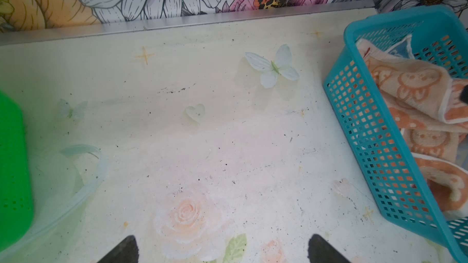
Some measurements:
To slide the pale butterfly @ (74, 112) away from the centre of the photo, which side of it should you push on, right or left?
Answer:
Right
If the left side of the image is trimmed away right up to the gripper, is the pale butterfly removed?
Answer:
Yes
